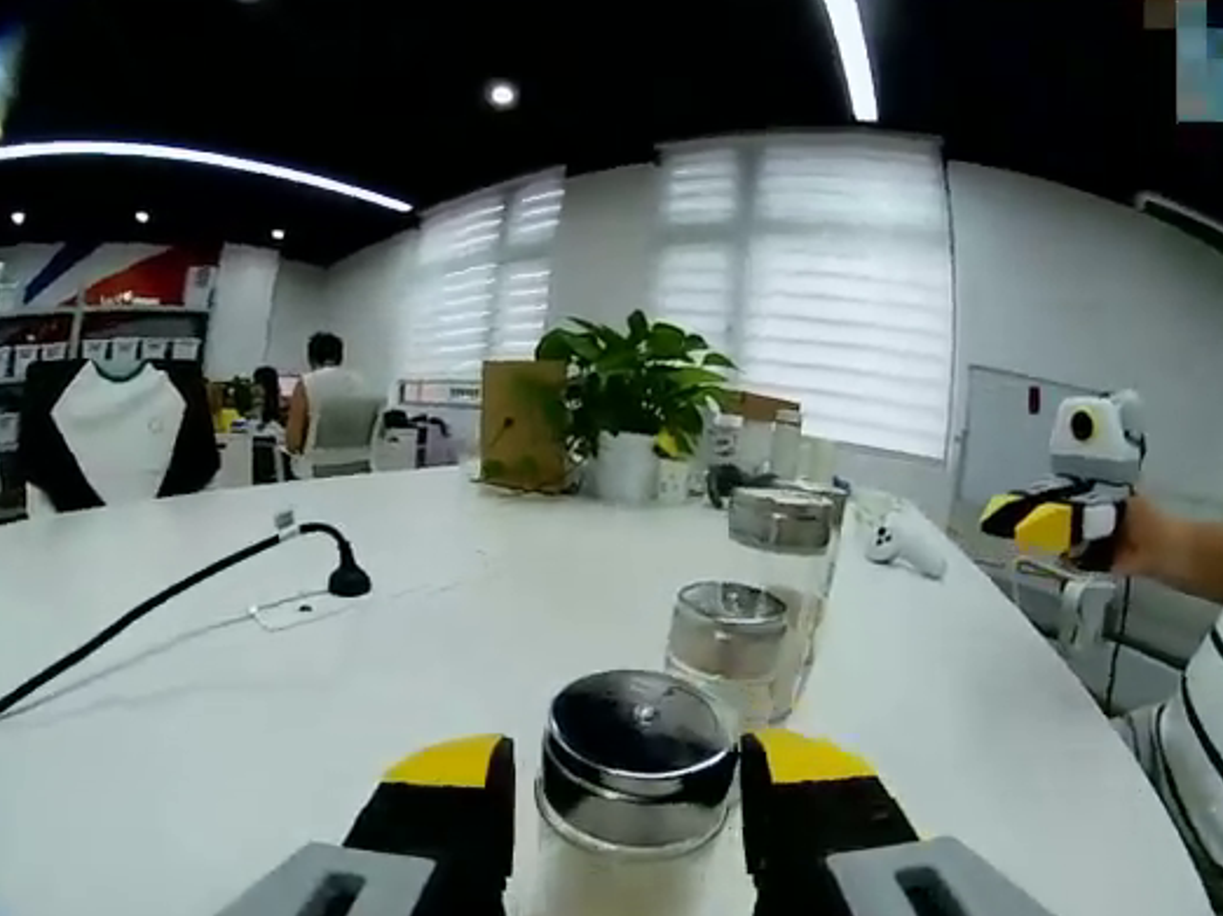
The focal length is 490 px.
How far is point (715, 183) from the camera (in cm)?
230.7
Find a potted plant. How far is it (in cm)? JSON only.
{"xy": [645, 380], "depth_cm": 86.9}
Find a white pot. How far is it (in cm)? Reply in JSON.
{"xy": [624, 469], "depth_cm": 89.7}
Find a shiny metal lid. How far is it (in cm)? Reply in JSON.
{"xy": [727, 626], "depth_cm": 16.4}
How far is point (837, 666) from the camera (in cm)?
32.1
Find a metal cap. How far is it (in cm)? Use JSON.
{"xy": [781, 521], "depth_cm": 22.6}
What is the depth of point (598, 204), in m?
2.656
